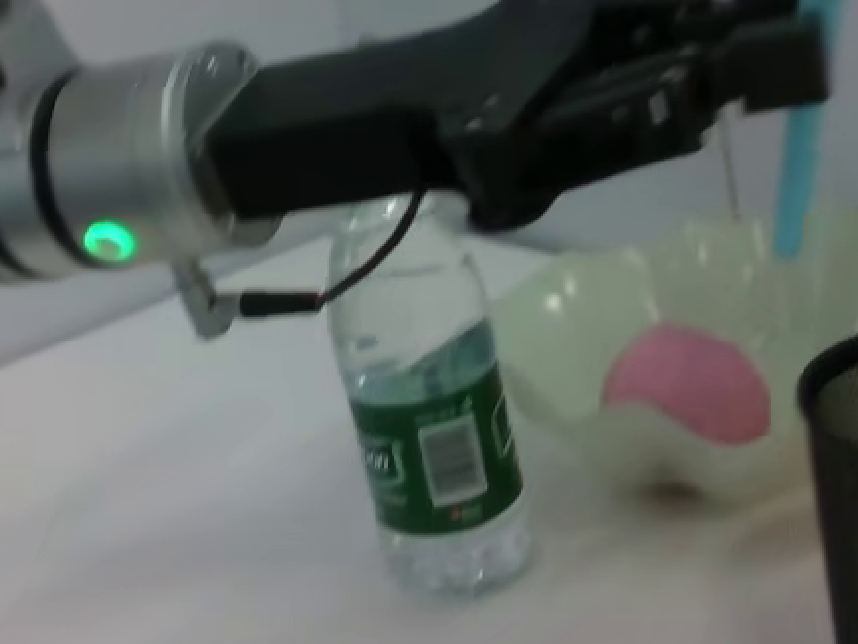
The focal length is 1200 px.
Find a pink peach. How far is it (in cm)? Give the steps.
Position in the image: (690, 387)
Edges: (621, 355), (770, 409)
Size in the image = √((770 - 621)² + (409 - 355)²) = 158 px
True size ≈ 6.0 cm
Distance from the camera = focal length × true size / size in the image = 1200 × 6.0 / 158 = 45.6 cm
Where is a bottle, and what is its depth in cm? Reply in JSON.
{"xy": [432, 423], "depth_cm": 43.6}
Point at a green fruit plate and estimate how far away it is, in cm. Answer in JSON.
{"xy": [597, 304], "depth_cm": 59.7}
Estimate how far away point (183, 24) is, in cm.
88.7
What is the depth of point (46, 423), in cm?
72.1
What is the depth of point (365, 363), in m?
0.438
